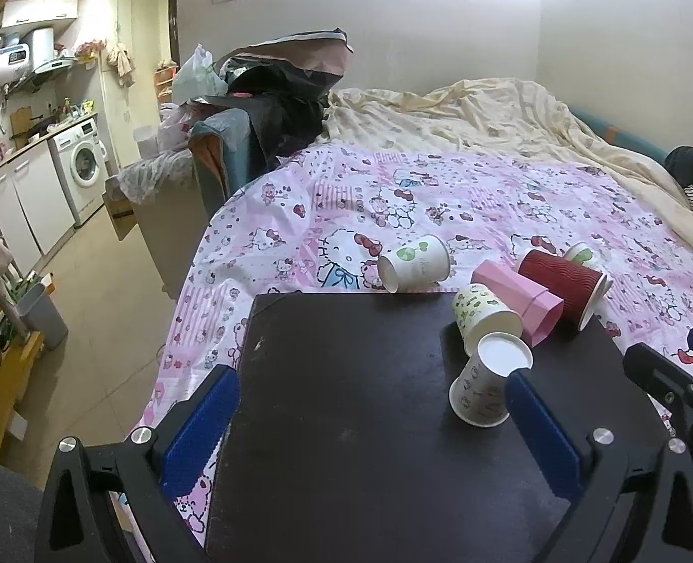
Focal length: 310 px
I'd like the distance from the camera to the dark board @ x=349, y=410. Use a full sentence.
From the lens, the dark board @ x=349, y=410 is about 0.279 m away.

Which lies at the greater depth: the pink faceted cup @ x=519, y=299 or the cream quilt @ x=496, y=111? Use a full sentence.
Ranking the pink faceted cup @ x=519, y=299 and the cream quilt @ x=496, y=111 by depth, the farther comes out as the cream quilt.

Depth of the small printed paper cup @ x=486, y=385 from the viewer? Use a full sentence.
The small printed paper cup @ x=486, y=385 is at a depth of 0.233 m.

